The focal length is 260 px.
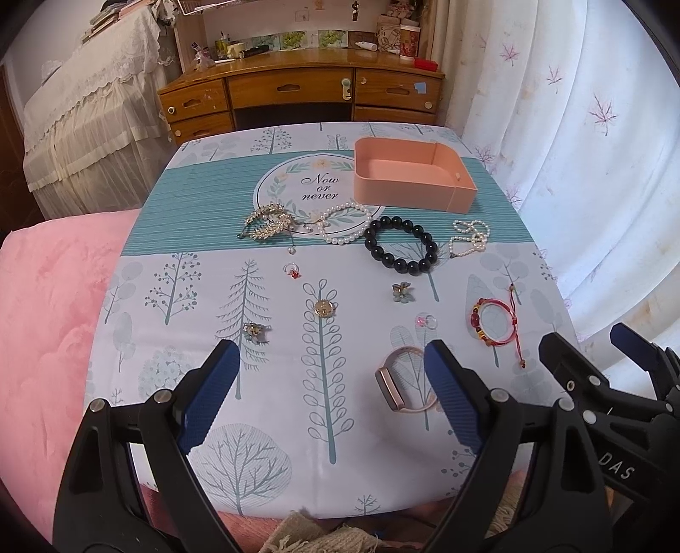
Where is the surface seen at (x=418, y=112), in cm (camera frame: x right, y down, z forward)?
(34.2, -62.4, 87.5)

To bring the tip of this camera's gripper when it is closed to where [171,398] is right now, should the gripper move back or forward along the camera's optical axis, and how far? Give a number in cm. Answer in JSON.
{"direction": "back", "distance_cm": 6.3}

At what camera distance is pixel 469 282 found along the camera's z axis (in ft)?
0.95

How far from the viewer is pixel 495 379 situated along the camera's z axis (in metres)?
0.22

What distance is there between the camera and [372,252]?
30.4 cm

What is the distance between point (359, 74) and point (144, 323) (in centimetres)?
98.9

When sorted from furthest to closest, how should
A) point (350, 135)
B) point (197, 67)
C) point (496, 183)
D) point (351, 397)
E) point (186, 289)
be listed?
point (197, 67), point (350, 135), point (496, 183), point (186, 289), point (351, 397)

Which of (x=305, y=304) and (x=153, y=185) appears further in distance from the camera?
(x=153, y=185)

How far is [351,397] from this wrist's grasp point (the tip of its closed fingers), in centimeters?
12.6

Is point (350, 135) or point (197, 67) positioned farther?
point (197, 67)

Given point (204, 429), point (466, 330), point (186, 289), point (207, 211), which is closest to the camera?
point (204, 429)

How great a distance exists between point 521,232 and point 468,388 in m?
0.38

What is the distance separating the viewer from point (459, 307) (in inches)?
10.69

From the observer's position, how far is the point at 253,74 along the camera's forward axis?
0.76 metres

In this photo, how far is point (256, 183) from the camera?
15.74 inches

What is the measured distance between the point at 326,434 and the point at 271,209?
11.26 inches

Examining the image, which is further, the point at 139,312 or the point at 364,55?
the point at 364,55

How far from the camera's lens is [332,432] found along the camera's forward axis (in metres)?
0.20

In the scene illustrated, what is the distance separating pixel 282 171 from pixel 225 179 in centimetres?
10.3

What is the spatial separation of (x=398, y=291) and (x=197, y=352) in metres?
0.23

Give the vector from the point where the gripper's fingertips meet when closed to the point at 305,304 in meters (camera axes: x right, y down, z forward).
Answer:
(-0.029, 0.004, 0.146)

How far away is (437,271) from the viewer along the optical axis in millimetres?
300

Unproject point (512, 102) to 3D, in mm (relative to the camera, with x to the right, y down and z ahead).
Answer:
(446, -409, 435)

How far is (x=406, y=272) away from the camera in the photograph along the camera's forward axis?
298 millimetres

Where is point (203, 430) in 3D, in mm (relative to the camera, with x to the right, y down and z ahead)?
(-46, 58, 71)

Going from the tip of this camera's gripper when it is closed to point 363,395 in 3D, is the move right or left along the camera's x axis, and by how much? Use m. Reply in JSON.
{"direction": "right", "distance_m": 0.029}

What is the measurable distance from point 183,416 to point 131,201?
1583 mm
